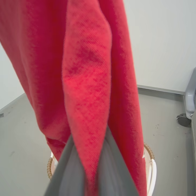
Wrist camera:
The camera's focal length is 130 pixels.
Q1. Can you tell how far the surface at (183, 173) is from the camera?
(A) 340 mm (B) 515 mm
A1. B

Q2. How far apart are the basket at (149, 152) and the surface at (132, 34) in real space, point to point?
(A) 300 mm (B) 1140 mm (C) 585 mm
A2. C

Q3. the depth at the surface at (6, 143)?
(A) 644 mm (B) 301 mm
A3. A

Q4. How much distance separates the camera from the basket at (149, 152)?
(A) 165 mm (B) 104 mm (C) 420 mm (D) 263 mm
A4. C

